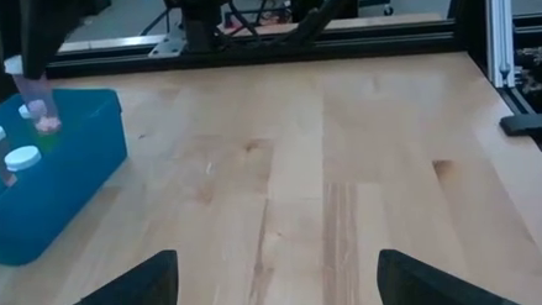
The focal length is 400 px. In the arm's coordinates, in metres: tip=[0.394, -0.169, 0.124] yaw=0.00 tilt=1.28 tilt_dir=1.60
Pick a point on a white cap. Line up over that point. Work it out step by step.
White cap: at (22, 158)
Going straight down, the gripper lands: below the image
Offset right in the image ≈ -0.193 m
Offset up in the image ≈ 0.195 m
Image right, in the arm's axes = (cos(yaw), sin(yaw)) = (cos(0.00), sin(0.00)) = (1.000, 0.000)
Image up, in the arm's axes = (-sin(yaw), cos(yaw)) = (0.000, 1.000)
Move = offset right × image right + offset up × image up = -0.193 × (1.000, 0.000) + 0.195 × (0.000, 1.000) = (-0.193, 0.195) m
Goal = tip + move = (0.394, -0.169) + (-0.193, 0.195) = (0.201, 0.026) m
Distance to move = √((-0.193)² + 0.195²) = 0.274 m
Lined up before moving (within 0.02 m)? 0.274 ≥ 0.02, so no
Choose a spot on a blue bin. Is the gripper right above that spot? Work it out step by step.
Blue bin: at (0, 232)
Going straight down, the gripper lands: below the image
Offset right in the image ≈ -0.193 m
Offset up in the image ≈ 0.136 m
Image right, in the arm's axes = (cos(yaw), sin(yaw)) = (cos(0.00), sin(0.00)) = (1.000, 0.000)
Image up, in the arm's axes = (-sin(yaw), cos(yaw)) = (0.000, 1.000)
Move = offset right × image right + offset up × image up = -0.193 × (1.000, 0.000) + 0.136 × (0.000, 1.000) = (-0.193, 0.136) m
Goal = tip + move = (0.394, -0.169) + (-0.193, 0.136) = (0.201, -0.033) m
Distance to move = √((-0.193)² + 0.136²) = 0.236 m
Lined up (within 0.02 m)? 0.236 ≥ 0.02, so no
